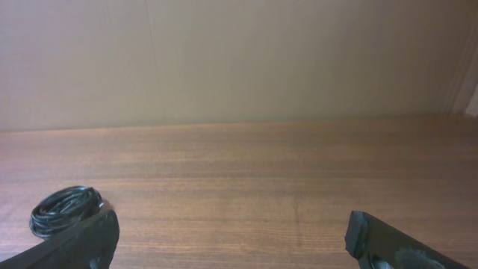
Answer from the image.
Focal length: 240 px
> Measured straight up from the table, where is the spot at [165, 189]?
Its height is 0.0 cm.
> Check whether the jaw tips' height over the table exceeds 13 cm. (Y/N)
Y
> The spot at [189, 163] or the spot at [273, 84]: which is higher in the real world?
It's the spot at [273, 84].
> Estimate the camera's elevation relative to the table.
It's 25.6 cm up.
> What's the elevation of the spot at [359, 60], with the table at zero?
Its height is 13.8 cm.
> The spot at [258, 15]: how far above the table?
It's 24.6 cm up.
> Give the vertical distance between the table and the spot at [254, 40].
It's 19.6 cm up.
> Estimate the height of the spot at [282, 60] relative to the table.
It's 14.7 cm up.
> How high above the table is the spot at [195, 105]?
Its height is 4.6 cm.
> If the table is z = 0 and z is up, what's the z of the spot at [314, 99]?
Its height is 4.7 cm.
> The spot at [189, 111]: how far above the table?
Its height is 3.2 cm.
